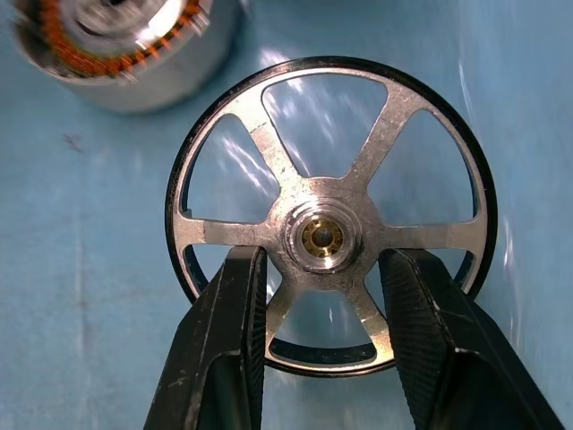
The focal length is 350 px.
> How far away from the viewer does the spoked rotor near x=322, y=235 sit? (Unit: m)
0.088 meters
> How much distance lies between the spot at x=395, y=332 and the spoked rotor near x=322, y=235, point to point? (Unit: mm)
28 millimeters
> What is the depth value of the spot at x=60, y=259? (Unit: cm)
15.3 centimeters
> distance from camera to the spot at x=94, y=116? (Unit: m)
0.164 meters
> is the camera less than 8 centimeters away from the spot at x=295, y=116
No
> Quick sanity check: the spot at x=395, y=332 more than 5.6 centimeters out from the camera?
Yes
